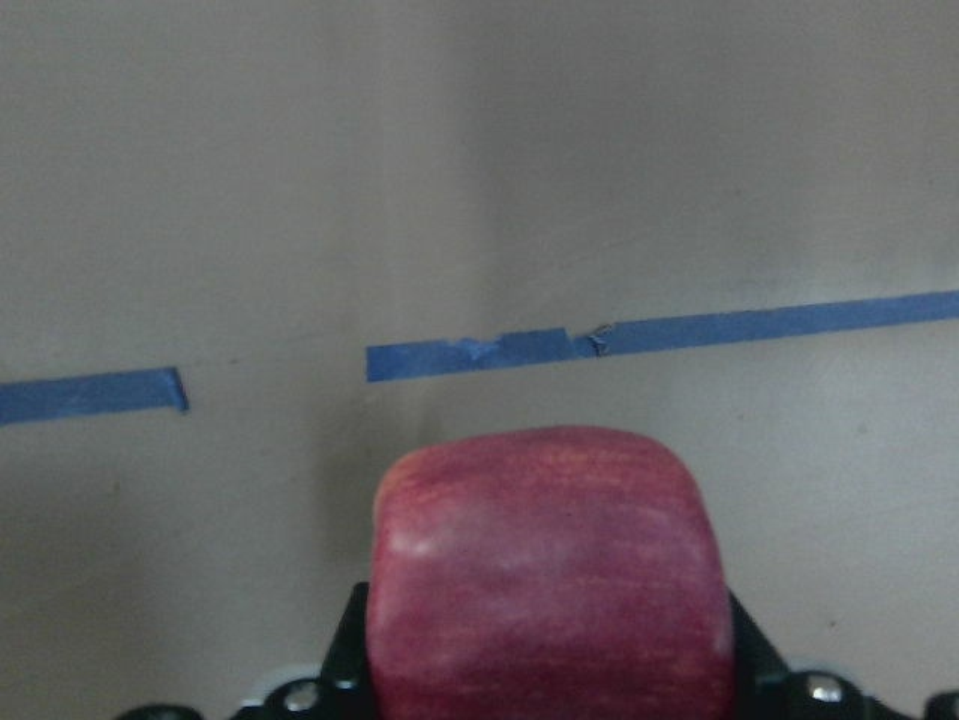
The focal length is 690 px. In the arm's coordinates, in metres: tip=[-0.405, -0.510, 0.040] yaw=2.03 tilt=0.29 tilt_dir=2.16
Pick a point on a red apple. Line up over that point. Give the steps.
Red apple: pixel (547, 585)
Spot straight below the gripper: (537, 612)
Offset right in the picture ≈ -0.006 m
Offset up in the picture ≈ 0.017 m
Picture right, in the arm's axes = (cos(yaw), sin(yaw)) = (cos(2.03), sin(2.03)) = (-0.443, 0.896)
Picture up, in the arm's axes = (-sin(yaw), cos(yaw)) = (-0.896, -0.443)
Move = offset right × picture right + offset up × picture up = -0.006 × (-0.443, 0.896) + 0.017 × (-0.896, -0.443) = (-0.013, -0.013) m
Goal = tip + move = (-0.405, -0.510) + (-0.013, -0.013) = (-0.418, -0.523) m
Length of the move = √((-0.013)² + (-0.013)²) = 0.018 m
Lined up to begin with (within 0.02 m)? 0.018 < 0.02, so yes
